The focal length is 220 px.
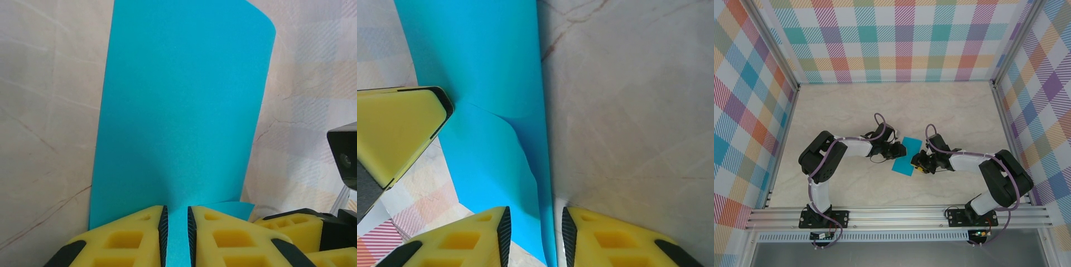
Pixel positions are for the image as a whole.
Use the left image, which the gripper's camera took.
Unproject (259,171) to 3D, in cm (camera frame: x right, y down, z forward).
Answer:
(6.1, 2.7, 15.7)

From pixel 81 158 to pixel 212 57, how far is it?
6.9 cm

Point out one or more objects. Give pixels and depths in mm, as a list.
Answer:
- paper [178, 111]: 90 mm

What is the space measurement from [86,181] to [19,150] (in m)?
0.021

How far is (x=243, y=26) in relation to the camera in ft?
0.361

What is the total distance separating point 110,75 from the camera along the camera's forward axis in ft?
0.223

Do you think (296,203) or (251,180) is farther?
(296,203)

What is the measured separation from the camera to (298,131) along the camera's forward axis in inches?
7.84

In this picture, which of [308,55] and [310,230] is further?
[308,55]

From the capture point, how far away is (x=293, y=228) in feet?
0.460

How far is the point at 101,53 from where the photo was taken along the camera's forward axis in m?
0.065

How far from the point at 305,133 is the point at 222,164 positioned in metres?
0.143

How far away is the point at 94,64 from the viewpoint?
0.064 m

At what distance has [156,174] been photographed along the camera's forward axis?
0.286 ft

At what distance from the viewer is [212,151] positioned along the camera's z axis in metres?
0.109

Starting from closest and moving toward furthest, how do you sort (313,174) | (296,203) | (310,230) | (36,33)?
(36,33) → (310,230) → (296,203) → (313,174)

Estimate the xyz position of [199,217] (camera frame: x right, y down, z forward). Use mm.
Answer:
(8, 29, 76)

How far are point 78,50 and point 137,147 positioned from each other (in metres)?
0.036
